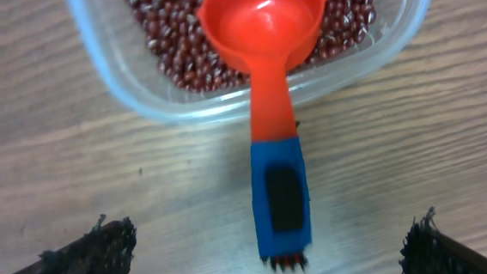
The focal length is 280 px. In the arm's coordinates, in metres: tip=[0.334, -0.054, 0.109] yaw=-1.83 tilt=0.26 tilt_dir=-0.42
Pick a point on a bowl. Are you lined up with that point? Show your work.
Bowl: at (113, 35)
Spot straight below the gripper: (270, 215)
Gap right in the picture ≈ -0.076 m
Gap up in the picture ≈ 0.075 m
Picture right, in the arm's axes = (cos(yaw), sin(yaw)) = (cos(-1.83), sin(-1.83)) = (-0.256, -0.967)
Picture up, in the arm's axes = (-sin(yaw), cos(yaw)) = (0.967, -0.256)
Move = gap right * picture right + gap up * picture up = -0.076 * (-0.256, -0.967) + 0.075 * (0.967, -0.256) = (0.092, 0.054) m
Target = tip + move = (0.334, -0.054) + (0.092, 0.054) = (0.426, 0.000) m
Distance to move = sqrt(0.092^2 + 0.054^2) = 0.107 m
Lined up (within 0.02 m)? 0.107 >= 0.02, so no
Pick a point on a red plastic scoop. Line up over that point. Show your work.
Red plastic scoop: at (260, 15)
Spot straight below the gripper: (270, 215)
Gap right in the picture ≈ -0.004 m
Gap up in the picture ≈ 0.093 m
Picture right, in the arm's axes = (cos(yaw), sin(yaw)) = (cos(-1.83), sin(-1.83)) = (-0.256, -0.967)
Picture up, in the arm's axes = (-sin(yaw), cos(yaw)) = (0.967, -0.256)
Move = gap right * picture right + gap up * picture up = -0.004 * (-0.256, -0.967) + 0.093 * (0.967, -0.256) = (0.091, -0.020) m
Target = tip + move = (0.334, -0.054) + (0.091, -0.020) = (0.425, -0.074) m
Distance to move = sqrt(0.091^2 + (-0.020)^2) = 0.093 m
Already lined up (within 0.02 m)? 0.093 >= 0.02, so no
